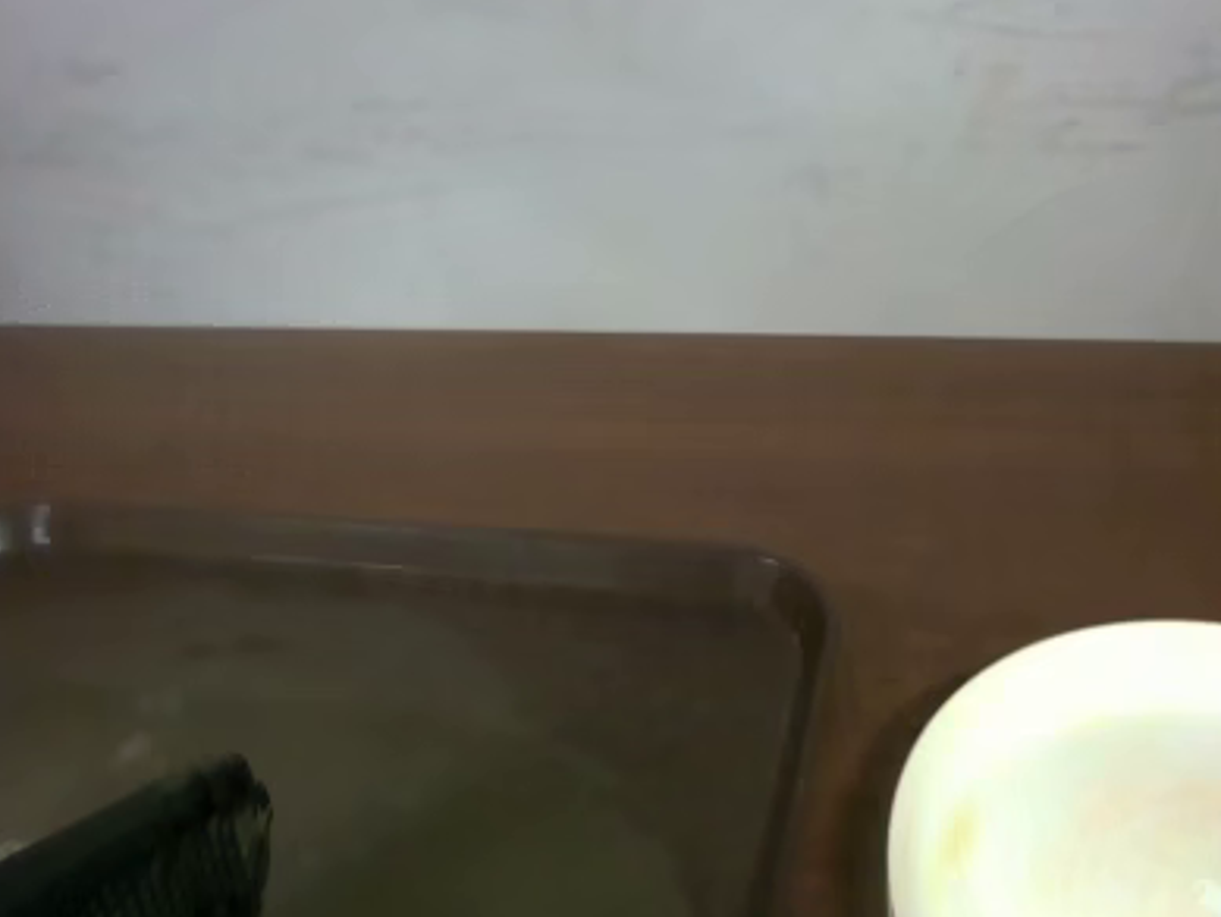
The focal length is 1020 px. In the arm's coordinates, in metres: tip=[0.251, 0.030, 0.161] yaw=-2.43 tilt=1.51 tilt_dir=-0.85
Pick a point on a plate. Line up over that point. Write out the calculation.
Plate: pixel (1090, 748)
Spot straight below the gripper: below the image
Error right in the image ~ 0.094 m
Error up in the image ~ 0.161 m
Image right, in the arm's axes = (cos(yaw), sin(yaw)) = (cos(-2.43), sin(-2.43)) = (-0.757, -0.653)
Image up, in the arm's axes = (-sin(yaw), cos(yaw)) = (0.653, -0.757)
Move = error right * image right + error up * image up = 0.094 * (-0.757, -0.653) + 0.161 * (0.653, -0.757) = (0.034, -0.183) m
Goal = tip + move = (0.251, 0.030) + (0.034, -0.183) = (0.285, -0.153) m
Length of the move = sqrt(0.034**2 + (-0.183)**2) = 0.186 m
Already lined up (within 0.02 m)? 0.186 >= 0.02, so no
